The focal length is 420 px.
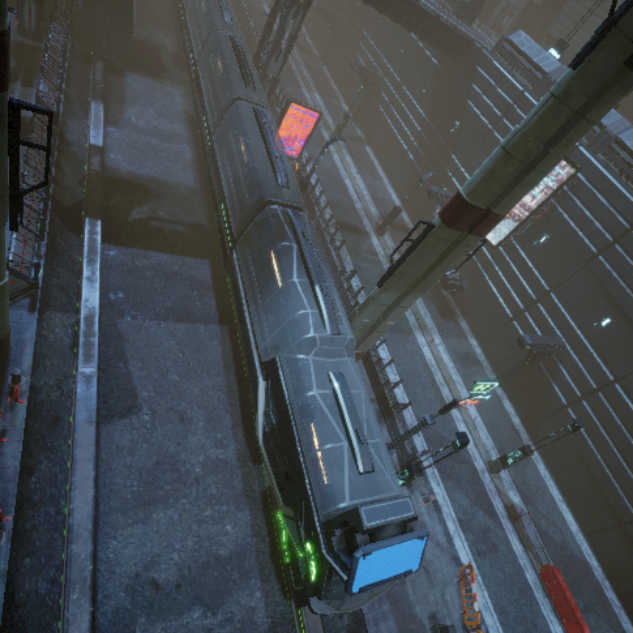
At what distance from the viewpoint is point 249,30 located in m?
43.6

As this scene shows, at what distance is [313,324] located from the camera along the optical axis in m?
16.2

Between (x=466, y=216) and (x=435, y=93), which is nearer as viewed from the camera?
(x=466, y=216)

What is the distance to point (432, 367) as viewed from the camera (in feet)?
79.4

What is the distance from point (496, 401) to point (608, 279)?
9.16 meters

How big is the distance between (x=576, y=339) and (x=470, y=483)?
10.0m

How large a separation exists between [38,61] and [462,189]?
2476cm

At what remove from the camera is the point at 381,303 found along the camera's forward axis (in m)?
17.1

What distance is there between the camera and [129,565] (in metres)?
13.0

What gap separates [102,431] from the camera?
14889 millimetres

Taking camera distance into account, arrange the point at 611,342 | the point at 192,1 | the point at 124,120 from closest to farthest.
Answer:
the point at 611,342
the point at 124,120
the point at 192,1

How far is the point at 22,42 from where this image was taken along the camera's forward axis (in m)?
24.1

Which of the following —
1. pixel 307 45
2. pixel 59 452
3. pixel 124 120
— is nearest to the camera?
pixel 59 452

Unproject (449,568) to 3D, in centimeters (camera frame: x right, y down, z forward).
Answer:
(542, 1020, 1678)

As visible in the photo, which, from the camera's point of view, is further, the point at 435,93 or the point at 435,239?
the point at 435,93

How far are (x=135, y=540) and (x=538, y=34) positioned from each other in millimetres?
53162

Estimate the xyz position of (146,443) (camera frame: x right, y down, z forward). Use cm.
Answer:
(-610, 456, 1534)

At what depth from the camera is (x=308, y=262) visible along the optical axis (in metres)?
15.8

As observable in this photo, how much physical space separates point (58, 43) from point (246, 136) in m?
12.6

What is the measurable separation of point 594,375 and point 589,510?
718cm

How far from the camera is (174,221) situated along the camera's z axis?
22872mm

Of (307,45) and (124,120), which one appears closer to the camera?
(124,120)

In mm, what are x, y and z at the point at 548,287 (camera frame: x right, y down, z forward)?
(13842, -1715, 24317)
